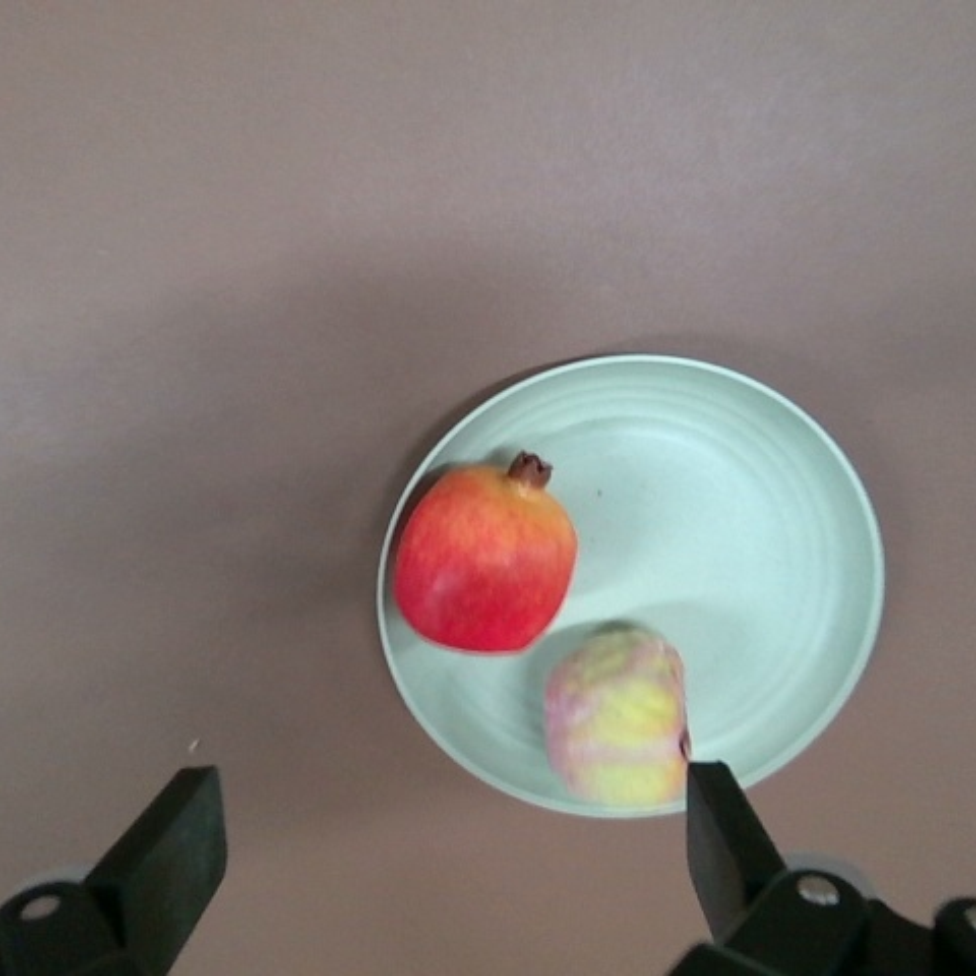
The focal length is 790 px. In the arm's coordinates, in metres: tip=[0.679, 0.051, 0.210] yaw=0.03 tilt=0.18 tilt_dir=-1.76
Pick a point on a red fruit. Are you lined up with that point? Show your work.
Red fruit: pixel (486, 547)
Where the gripper would land: (488, 544)
Offset right in the picture ≈ 0.000 m
Offset up in the picture ≈ -0.001 m
Picture right, in the arm's axes = (cos(yaw), sin(yaw)) = (cos(0.03), sin(0.03)) = (1.000, 0.030)
Picture up, in the arm's axes = (-sin(yaw), cos(yaw)) = (-0.030, 1.000)
Move = offset right × picture right + offset up × picture up = 0.000 × (1.000, 0.030) + (-0.001) × (-0.030, 1.000) = (0.000, -0.001) m
New position = tip + move = (0.679, 0.051) + (0.000, -0.001) = (0.679, 0.050) m
Distance to move = √(0.000² + (-0.001)²) = 0.001 m
Lined up (within 0.02 m)? 0.001 < 0.02, so yes
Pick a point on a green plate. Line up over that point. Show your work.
Green plate: pixel (726, 523)
Where the gripper would land: (488, 544)
Offset right in the picture ≈ 0.107 m
Offset up in the picture ≈ -0.014 m (measured in the arm's xy plane; from this camera angle, the point appears above the landing spot)
Picture right, in the arm's axes = (cos(yaw), sin(yaw)) = (cos(0.03), sin(0.03)) = (1.000, 0.030)
Picture up, in the arm's axes = (-sin(yaw), cos(yaw)) = (-0.030, 1.000)
Move = offset right × picture right + offset up × picture up = 0.107 × (1.000, 0.030) + (-0.014) × (-0.030, 1.000) = (0.107, -0.011) m
New position = tip + move = (0.679, 0.051) + (0.107, -0.011) = (0.786, 0.040) m
Distance to move = √(0.107² + (-0.011)²) = 0.108 m
Lined up before moving (within 0.02 m)? 0.108 ≥ 0.02, so no
